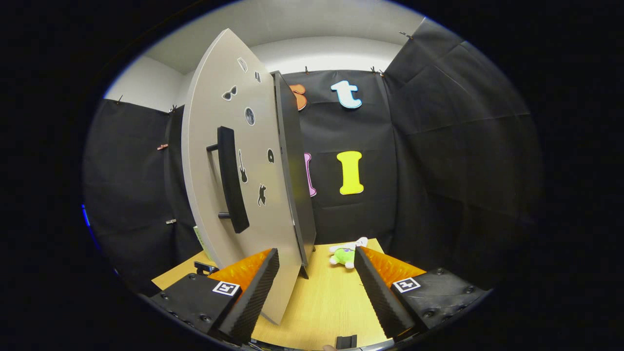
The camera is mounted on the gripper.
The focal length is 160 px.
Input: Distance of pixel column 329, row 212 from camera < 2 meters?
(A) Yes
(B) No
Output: A
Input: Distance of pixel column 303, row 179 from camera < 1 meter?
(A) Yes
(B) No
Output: A
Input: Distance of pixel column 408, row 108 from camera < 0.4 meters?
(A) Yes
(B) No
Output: B
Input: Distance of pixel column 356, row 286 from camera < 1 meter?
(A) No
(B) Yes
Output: B
